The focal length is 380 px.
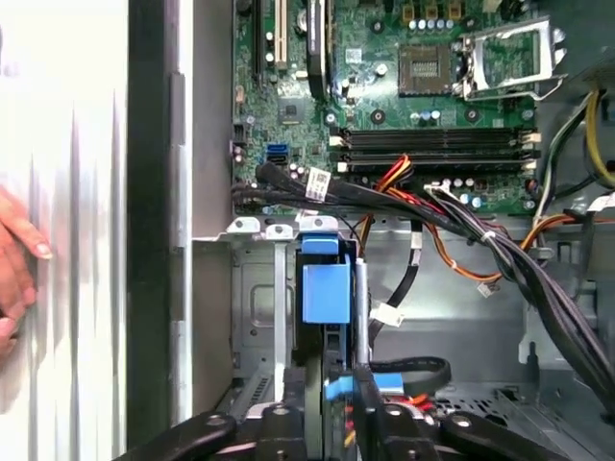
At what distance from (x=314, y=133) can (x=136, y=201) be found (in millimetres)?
184

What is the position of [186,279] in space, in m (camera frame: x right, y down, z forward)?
(-0.052, 0.019, 0.166)

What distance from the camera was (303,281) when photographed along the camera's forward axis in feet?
0.564

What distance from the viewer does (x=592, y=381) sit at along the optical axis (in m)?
0.189

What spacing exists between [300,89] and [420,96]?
0.320ft

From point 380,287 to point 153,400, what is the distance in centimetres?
20.9

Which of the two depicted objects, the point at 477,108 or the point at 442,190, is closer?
the point at 442,190

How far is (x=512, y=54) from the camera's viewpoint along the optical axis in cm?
30.0

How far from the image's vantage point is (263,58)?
312 mm

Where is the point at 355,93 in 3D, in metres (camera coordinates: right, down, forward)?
(0.040, -0.115, 0.310)

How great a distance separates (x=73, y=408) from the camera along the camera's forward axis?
342 millimetres

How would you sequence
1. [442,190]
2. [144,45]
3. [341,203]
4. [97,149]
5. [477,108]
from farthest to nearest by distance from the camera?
1. [97,149]
2. [477,108]
3. [442,190]
4. [341,203]
5. [144,45]

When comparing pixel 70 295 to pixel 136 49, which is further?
pixel 70 295

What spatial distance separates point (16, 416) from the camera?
1.129 ft

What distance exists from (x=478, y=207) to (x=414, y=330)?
11.3cm

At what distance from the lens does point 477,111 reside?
30.3 cm

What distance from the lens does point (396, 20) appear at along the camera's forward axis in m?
0.309

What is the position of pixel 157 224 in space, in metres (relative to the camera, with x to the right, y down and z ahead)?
(-0.062, -0.004, 0.159)

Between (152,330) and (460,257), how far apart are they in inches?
9.83

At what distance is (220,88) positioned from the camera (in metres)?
0.288

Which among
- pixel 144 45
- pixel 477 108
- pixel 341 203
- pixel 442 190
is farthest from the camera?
pixel 477 108

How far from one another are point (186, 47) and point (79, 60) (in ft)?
0.815

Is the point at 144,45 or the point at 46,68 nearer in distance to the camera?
the point at 144,45
